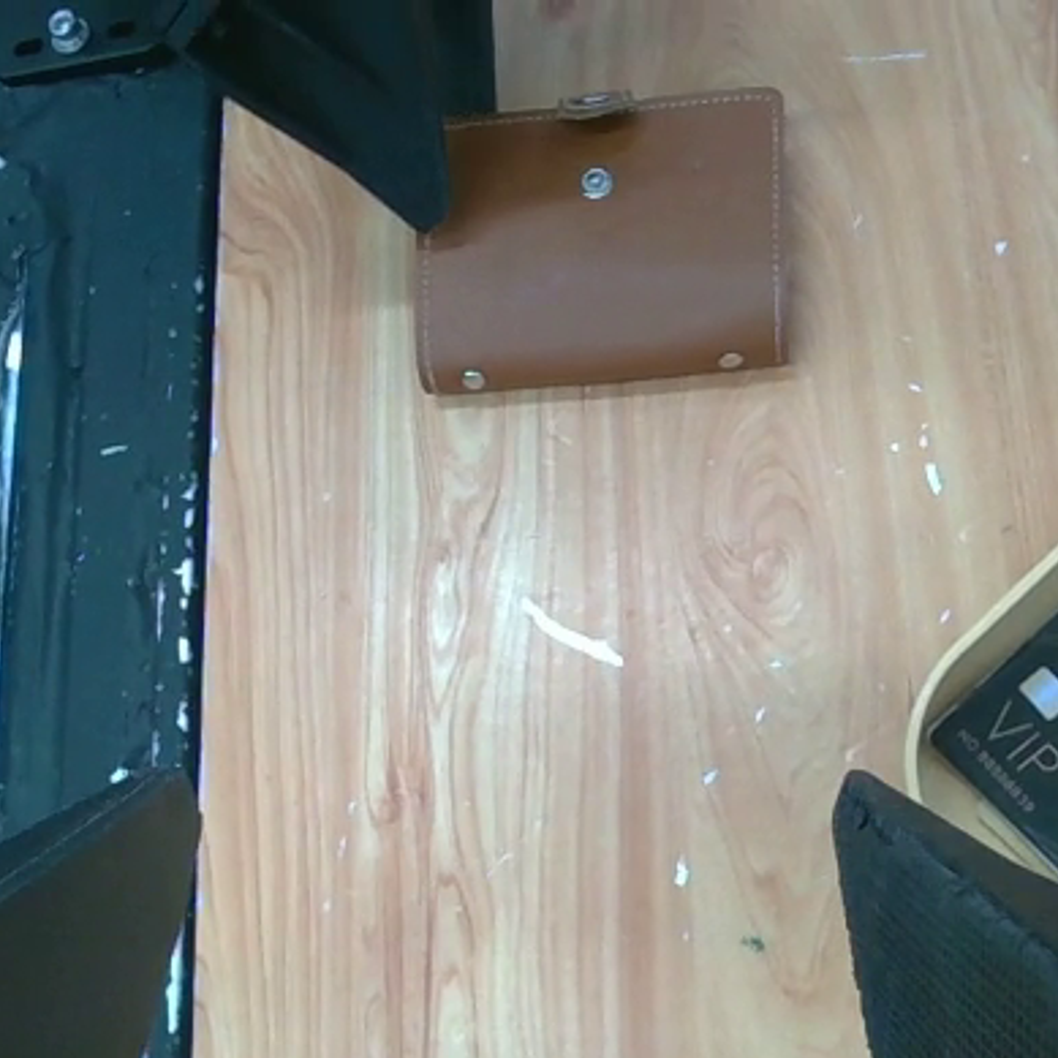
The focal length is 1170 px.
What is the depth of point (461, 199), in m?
0.335
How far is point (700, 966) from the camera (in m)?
0.300
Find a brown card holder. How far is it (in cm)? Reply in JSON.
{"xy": [602, 259], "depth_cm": 32.4}
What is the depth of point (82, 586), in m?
0.359
